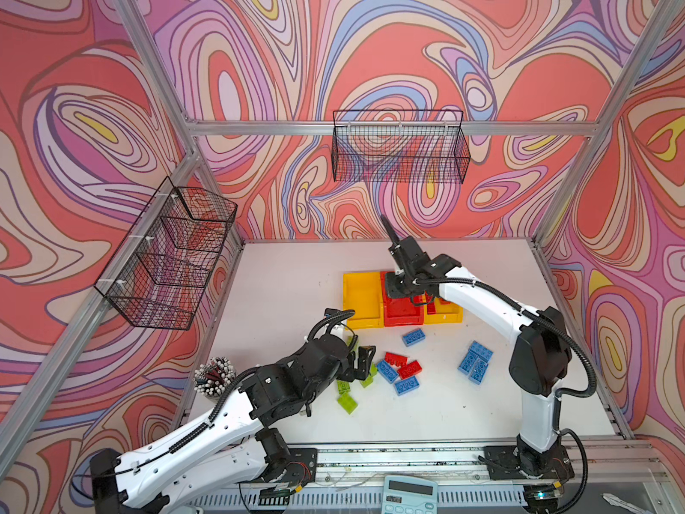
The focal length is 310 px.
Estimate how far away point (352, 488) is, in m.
0.717
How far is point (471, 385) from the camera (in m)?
0.879
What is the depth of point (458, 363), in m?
0.909
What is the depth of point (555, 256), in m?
1.189
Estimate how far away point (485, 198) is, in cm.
116.4
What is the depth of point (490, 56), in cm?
82.6
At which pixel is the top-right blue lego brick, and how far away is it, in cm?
(478, 350), 92.6 cm
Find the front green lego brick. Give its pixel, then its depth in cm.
(349, 404), 82.6 cm
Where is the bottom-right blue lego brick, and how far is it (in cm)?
(478, 373), 88.3 cm
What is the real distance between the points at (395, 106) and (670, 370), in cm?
95.8
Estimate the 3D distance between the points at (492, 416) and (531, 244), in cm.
73.7
